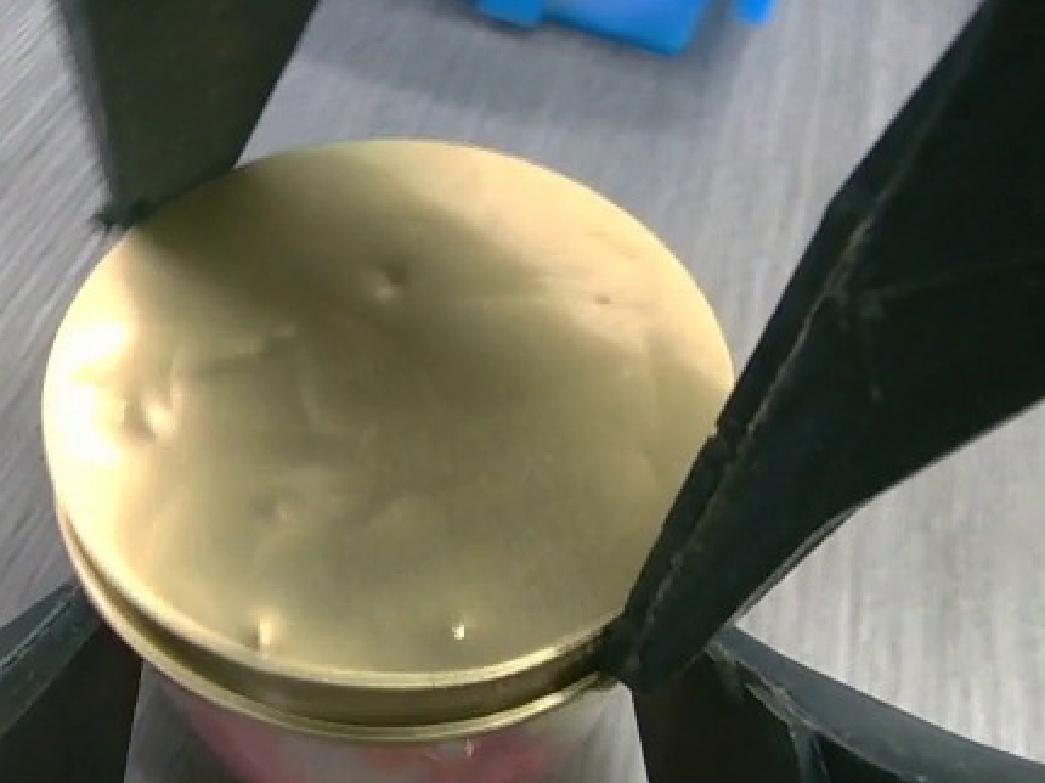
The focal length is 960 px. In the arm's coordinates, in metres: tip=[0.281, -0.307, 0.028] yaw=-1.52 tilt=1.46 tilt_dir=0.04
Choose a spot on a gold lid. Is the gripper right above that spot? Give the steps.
Gold lid: at (382, 402)
Where the gripper would land: (386, 591)
Error right in the picture ≈ -0.002 m
Error up in the picture ≈ -0.002 m
Picture right, in the arm's axes = (cos(yaw), sin(yaw)) = (cos(-1.52), sin(-1.52)) = (0.051, -0.999)
Picture up, in the arm's axes = (-sin(yaw), cos(yaw)) = (0.999, 0.051)
Move = error right * picture right + error up * picture up = -0.002 * (0.051, -0.999) + (-0.002) * (0.999, 0.051) = (-0.002, 0.002) m
Goal = tip + move = (0.281, -0.307) + (-0.002, 0.002) = (0.279, -0.305) m
Length of the move = sqrt((-0.002)^2 + 0.002^2) = 0.003 m
Lined up (within 0.02 m)? 0.003 < 0.02, so yes
